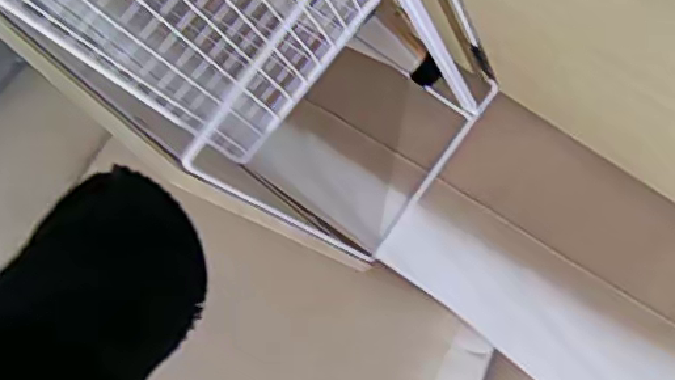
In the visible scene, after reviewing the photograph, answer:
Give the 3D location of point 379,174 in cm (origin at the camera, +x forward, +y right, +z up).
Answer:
(60.1, 3.7, 1.2)

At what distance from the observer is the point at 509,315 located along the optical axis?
525mm

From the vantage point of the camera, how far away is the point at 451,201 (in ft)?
1.88

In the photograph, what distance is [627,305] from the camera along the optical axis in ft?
1.66

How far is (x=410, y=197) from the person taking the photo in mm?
585

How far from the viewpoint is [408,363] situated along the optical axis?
0.53 m

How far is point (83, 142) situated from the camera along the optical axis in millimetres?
697

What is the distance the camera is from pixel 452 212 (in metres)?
0.57

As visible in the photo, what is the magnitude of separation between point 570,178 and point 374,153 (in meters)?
0.16

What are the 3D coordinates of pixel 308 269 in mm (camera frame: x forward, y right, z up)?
(587, -22, -65)

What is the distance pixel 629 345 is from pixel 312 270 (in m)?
0.25

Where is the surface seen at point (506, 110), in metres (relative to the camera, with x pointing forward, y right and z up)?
(0.580, 0.138, 0.063)

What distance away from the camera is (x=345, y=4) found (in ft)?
1.36

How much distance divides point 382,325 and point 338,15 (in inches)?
9.67

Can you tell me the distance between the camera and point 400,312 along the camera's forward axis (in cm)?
55.1
